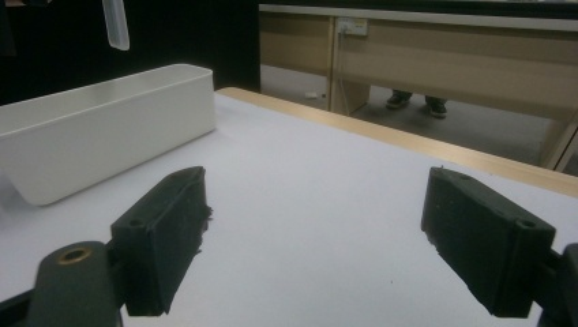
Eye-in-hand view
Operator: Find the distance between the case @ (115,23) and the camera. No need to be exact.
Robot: 0.34 meters
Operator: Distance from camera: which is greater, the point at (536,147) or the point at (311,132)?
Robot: the point at (536,147)
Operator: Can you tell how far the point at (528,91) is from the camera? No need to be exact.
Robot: 1.38 meters
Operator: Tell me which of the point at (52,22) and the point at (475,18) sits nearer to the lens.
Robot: the point at (52,22)
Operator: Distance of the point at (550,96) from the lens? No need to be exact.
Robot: 1.33 meters
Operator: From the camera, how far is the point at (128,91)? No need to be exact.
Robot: 0.44 meters
